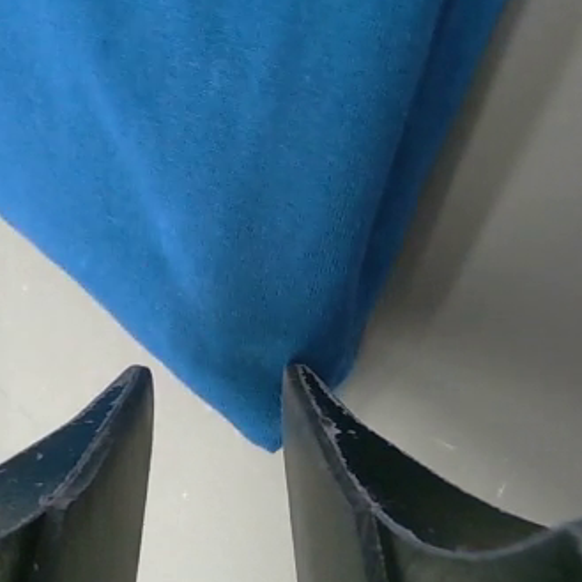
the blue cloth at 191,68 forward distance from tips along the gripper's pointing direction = 1.7 in
